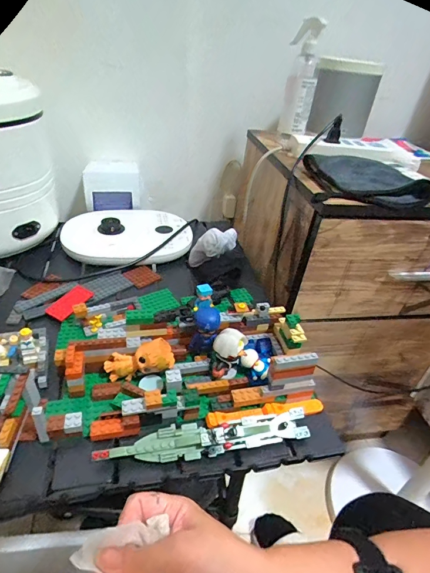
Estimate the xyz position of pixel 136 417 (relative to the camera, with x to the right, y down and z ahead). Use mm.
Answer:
(-80, 134, 366)

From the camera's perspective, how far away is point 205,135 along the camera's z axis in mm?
854

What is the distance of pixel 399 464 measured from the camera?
876 millimetres

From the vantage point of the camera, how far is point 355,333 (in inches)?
25.47

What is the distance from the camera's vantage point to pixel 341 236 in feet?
1.69

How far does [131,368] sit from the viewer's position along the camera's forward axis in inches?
16.17

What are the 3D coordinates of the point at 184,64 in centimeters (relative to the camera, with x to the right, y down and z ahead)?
(-6.4, -47.3, 76.3)

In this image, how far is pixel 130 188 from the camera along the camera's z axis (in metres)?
0.75

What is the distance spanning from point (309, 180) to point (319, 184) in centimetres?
1.9

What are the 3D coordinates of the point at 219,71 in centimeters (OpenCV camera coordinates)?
(1.1, -48.0, 80.1)

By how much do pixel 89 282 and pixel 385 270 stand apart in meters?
0.48

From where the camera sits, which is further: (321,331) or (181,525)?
(321,331)

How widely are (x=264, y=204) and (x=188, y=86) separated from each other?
0.34 meters

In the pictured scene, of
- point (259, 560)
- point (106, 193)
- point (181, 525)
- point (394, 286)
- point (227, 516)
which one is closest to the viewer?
point (259, 560)

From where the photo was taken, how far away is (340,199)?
19.39 inches

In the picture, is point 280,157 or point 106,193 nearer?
point 280,157

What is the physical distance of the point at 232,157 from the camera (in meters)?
0.87

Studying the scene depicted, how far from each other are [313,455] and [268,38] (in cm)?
73.6

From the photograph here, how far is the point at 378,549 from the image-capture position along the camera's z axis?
273 mm

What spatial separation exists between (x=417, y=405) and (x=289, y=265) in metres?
0.59

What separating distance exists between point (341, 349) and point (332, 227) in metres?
0.27

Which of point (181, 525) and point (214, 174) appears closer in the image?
point (181, 525)

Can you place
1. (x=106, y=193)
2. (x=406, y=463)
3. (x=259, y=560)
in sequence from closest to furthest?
(x=259, y=560)
(x=106, y=193)
(x=406, y=463)
